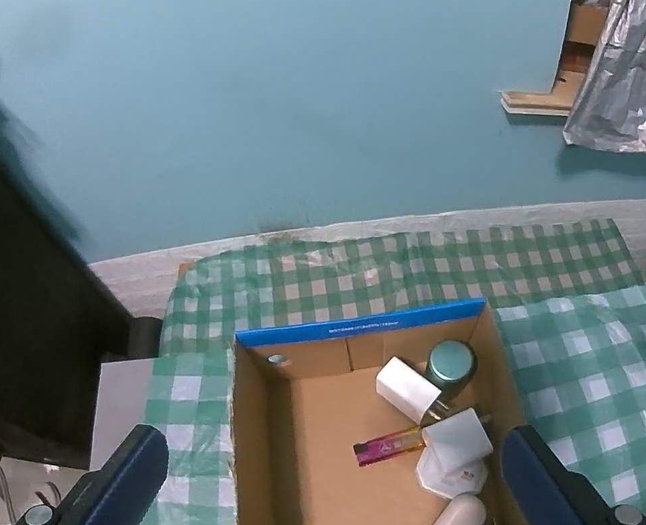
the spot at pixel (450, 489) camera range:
32.1 cm
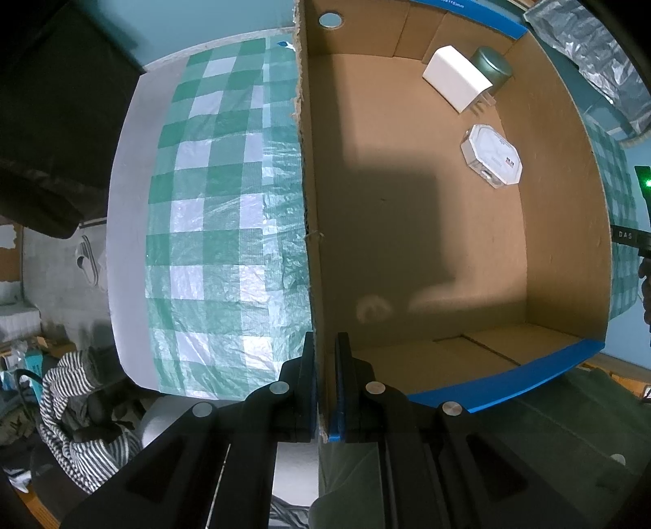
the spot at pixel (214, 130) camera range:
19.1 cm
